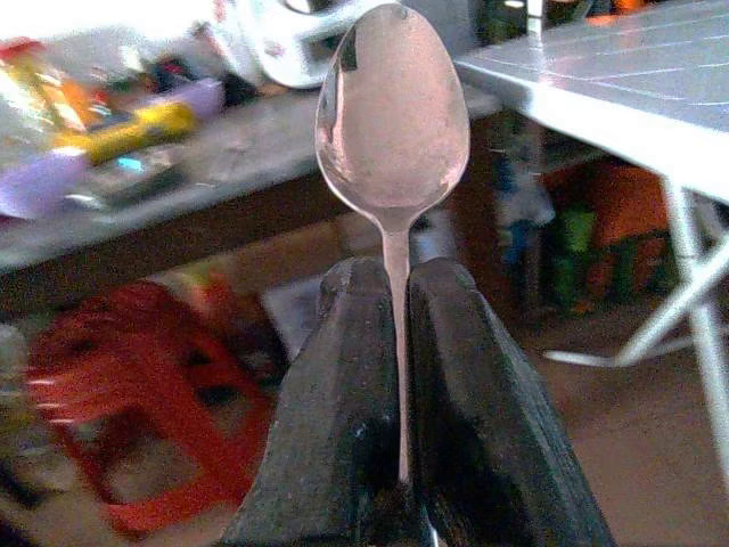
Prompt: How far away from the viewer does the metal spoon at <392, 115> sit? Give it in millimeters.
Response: Depth: 121 millimeters.

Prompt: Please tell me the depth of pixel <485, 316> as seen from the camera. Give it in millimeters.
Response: 73 millimeters, roughly.

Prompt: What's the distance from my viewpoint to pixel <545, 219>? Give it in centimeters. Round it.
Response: Looks like 92 centimeters.

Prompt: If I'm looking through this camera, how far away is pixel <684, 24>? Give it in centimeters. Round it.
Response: Around 58 centimeters.

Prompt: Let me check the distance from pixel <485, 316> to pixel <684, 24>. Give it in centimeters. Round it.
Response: roughly 71 centimeters

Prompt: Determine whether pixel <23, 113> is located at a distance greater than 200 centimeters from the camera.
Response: no

